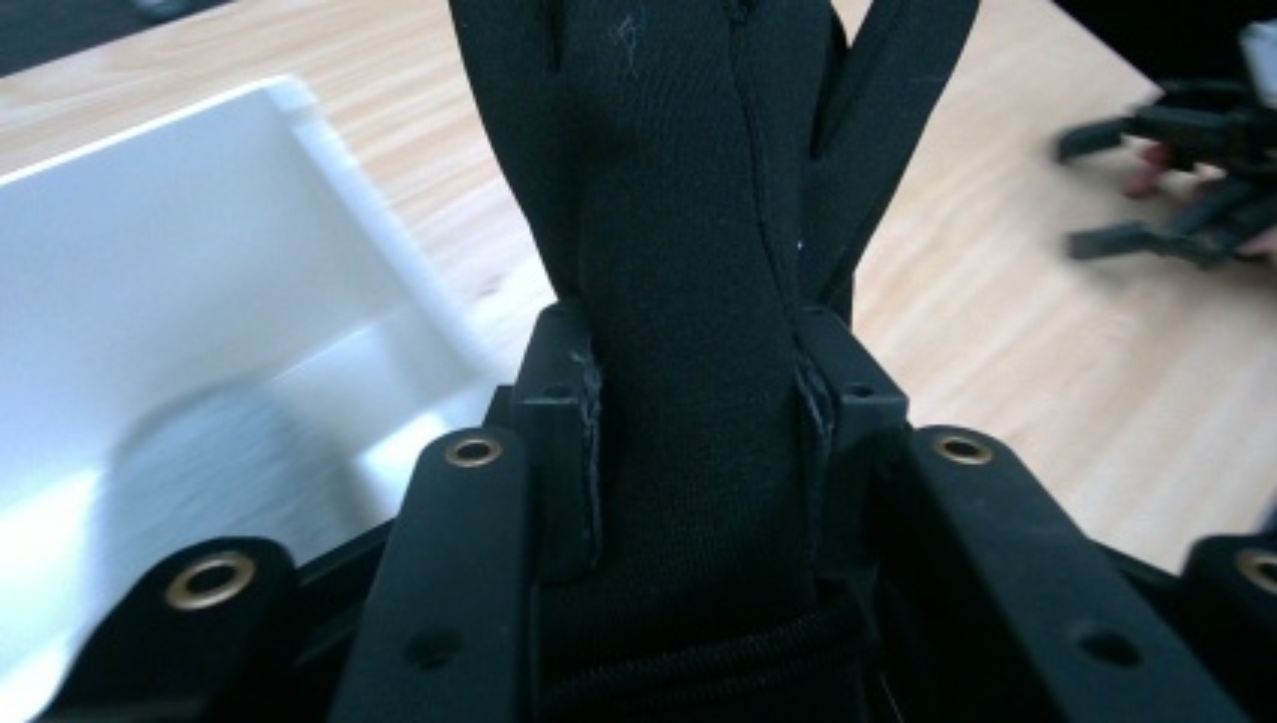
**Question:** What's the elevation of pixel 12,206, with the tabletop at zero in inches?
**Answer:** 5.1 inches

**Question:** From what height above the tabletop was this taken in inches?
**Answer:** 11.8 inches

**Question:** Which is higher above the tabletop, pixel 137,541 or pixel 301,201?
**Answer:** pixel 301,201

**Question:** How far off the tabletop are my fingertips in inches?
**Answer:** 7.9 inches

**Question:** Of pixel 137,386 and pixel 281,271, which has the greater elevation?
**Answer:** pixel 281,271

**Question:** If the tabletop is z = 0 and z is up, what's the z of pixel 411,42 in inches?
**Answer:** 0.0 inches

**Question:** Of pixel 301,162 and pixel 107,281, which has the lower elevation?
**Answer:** pixel 107,281

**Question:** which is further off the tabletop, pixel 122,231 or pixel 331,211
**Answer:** pixel 122,231

